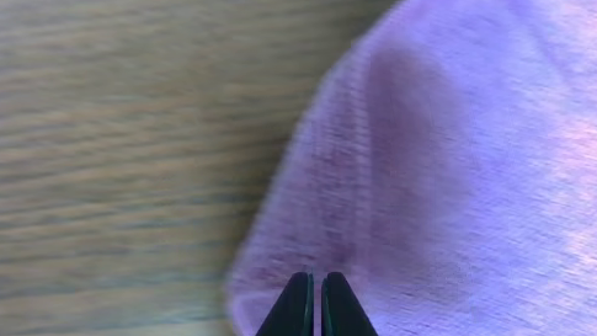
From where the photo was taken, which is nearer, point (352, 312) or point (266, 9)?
point (352, 312)

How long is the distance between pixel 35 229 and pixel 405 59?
145mm

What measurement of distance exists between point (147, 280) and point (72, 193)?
4.1 cm

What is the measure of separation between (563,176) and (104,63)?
17.7 centimetres

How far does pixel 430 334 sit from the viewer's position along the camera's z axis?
132 mm

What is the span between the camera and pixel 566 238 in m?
0.140

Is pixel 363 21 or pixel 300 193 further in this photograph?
pixel 363 21

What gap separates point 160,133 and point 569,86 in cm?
15.7

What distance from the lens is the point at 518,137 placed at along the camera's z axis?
0.146 metres

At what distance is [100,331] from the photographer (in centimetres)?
13.5

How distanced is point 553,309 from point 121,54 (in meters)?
0.182

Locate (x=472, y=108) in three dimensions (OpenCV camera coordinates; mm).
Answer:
(65, -22, 146)

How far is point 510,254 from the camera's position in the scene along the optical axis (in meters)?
0.138

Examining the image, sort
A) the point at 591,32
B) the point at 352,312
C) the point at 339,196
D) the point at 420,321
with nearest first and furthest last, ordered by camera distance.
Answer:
the point at 352,312
the point at 339,196
the point at 420,321
the point at 591,32

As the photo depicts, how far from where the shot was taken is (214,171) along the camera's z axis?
14.5cm

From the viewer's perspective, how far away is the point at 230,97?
150mm

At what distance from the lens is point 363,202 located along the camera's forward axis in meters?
0.140

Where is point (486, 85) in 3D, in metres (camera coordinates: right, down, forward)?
(0.072, -0.031, 0.148)

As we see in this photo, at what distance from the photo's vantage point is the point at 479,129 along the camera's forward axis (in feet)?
0.475

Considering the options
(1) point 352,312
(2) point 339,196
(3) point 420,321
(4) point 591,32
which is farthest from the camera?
(4) point 591,32

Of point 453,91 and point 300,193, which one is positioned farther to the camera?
point 453,91

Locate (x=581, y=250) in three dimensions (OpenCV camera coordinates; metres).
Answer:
(0.102, 0.030, 0.139)

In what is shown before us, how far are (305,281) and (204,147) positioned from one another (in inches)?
2.96
